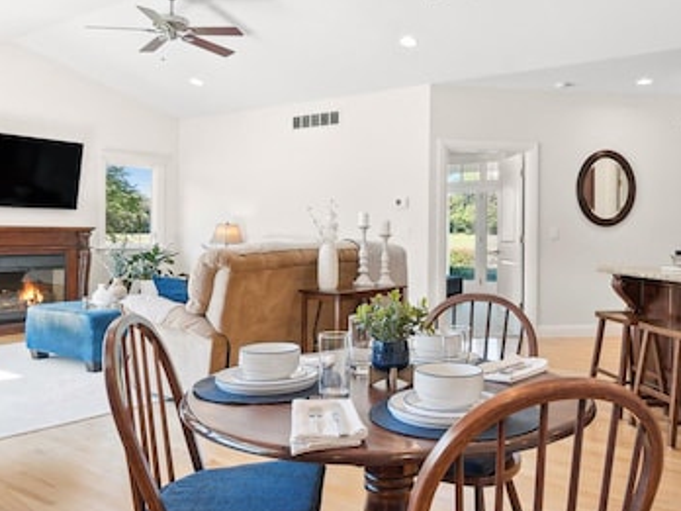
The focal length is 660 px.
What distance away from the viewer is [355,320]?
5.94ft

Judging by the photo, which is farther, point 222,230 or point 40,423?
point 222,230

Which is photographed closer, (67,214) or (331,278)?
(331,278)

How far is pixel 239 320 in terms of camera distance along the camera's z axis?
14.2 feet

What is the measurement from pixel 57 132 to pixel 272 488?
24.2 ft

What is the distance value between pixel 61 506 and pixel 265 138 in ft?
20.2

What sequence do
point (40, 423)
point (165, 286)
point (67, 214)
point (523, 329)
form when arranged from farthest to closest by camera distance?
1. point (67, 214)
2. point (165, 286)
3. point (40, 423)
4. point (523, 329)

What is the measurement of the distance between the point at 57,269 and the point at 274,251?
4379mm

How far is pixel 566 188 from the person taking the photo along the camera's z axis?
6.85m

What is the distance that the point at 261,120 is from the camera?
851cm

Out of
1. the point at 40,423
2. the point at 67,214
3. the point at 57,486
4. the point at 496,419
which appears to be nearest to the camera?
the point at 496,419

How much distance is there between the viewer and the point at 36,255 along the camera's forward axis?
7.69 metres

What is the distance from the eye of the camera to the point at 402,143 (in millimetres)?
7034

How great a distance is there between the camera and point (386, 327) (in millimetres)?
1756

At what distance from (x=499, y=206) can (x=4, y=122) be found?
5.54 metres

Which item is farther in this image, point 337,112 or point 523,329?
point 337,112

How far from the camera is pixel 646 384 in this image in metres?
4.06

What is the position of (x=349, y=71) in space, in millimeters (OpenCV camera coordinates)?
(108, -1921, 6879)

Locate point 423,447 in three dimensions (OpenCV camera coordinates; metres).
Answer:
(0.16, 0.37, 1.26)

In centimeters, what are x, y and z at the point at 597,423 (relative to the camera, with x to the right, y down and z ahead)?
(155, 101, 382)

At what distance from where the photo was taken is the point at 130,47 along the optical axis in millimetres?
7360

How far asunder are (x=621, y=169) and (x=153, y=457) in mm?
6368

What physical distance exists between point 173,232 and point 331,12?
179 inches
